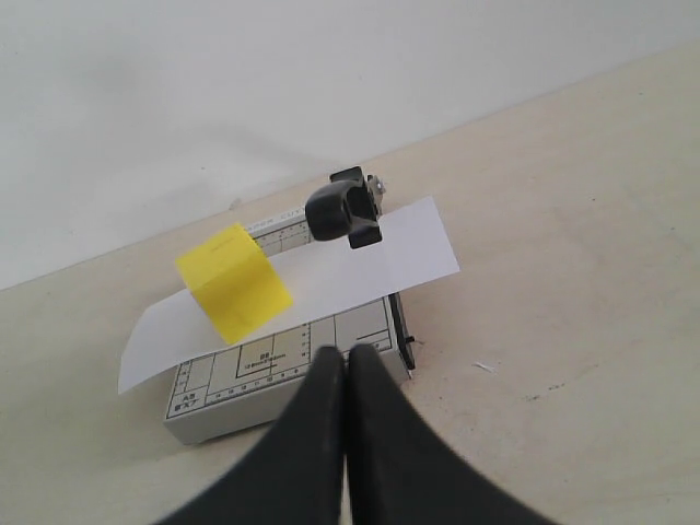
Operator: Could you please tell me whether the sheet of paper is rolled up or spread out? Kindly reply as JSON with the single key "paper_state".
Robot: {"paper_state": "spread out"}
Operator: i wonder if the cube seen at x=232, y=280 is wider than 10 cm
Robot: No
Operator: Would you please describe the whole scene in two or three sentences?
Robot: A grey, box-like object with a grid of panels on its top rests on a pale tan surface, with a white sheet laid across it. A yellow cube and a shiny black object with a metal part sit on top of the sheet. A plain greyish wall fills the background, and a dark, blurry shape pokes in from the bottom edge.
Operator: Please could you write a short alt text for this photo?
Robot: A yellow cube and a black object sit on a white sheet draped over a grey box on a pale surface.
